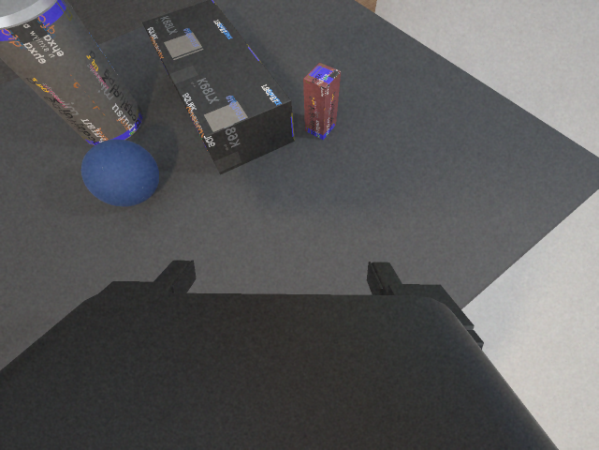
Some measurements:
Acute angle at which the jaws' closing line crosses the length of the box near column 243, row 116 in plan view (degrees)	61
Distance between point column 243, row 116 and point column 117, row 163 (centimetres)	10.5
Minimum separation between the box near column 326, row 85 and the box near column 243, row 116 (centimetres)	1.6
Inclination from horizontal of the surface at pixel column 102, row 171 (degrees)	33
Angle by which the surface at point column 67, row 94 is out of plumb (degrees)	0
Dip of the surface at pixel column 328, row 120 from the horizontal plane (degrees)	90
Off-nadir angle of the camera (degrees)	26
